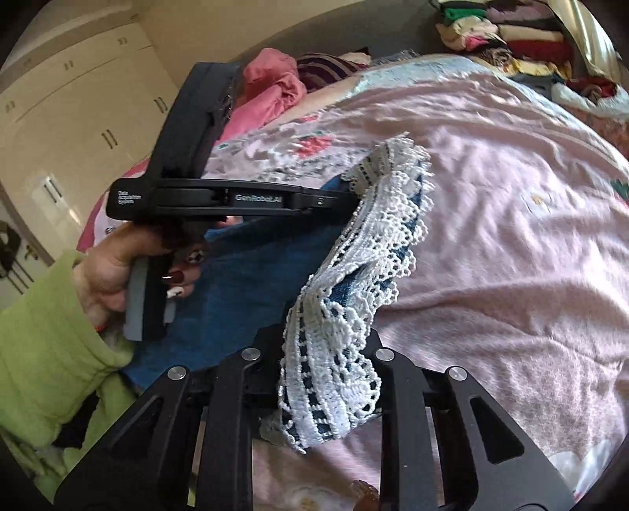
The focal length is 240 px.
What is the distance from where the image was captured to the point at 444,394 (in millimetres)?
60

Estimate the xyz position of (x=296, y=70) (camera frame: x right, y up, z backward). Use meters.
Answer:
(-0.115, 1.164, -1.241)

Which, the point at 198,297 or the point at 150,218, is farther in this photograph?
the point at 198,297

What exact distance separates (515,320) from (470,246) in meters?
0.06

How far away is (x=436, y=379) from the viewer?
67 millimetres

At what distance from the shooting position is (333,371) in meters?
0.07

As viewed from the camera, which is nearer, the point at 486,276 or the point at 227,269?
the point at 486,276

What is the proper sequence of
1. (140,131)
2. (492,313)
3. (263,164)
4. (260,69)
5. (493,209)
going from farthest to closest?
(140,131) → (260,69) → (263,164) → (493,209) → (492,313)

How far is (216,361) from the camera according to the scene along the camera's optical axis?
154 mm

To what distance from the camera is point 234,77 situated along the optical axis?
11.1 cm

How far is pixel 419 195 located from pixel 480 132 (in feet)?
0.56

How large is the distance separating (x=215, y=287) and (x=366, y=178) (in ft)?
0.51

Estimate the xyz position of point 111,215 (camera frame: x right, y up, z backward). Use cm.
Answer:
(-11.6, 2.0, -10.1)

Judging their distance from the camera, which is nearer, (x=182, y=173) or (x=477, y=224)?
(x=182, y=173)

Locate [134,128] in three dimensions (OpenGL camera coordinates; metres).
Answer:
(-1.850, 1.262, -1.748)

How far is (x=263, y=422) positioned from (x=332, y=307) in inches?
2.04

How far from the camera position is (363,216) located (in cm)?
12.1

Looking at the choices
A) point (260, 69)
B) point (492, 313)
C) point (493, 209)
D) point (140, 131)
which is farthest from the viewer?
point (140, 131)

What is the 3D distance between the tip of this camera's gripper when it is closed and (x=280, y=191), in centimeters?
7.2

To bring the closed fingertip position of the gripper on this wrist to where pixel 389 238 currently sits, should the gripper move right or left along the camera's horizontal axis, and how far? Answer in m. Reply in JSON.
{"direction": "right", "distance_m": 0.034}

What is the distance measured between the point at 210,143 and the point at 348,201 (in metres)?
0.11

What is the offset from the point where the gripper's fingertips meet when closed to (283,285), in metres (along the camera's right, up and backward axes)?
(-0.024, 0.011, -0.047)

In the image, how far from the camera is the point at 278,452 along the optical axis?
0.10 meters

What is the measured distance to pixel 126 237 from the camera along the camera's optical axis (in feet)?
0.37

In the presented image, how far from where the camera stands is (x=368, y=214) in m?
0.12

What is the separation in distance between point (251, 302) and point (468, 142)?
0.854ft

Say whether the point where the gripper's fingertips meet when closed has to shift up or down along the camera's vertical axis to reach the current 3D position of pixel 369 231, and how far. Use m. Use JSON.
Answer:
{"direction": "up", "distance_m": 0.046}
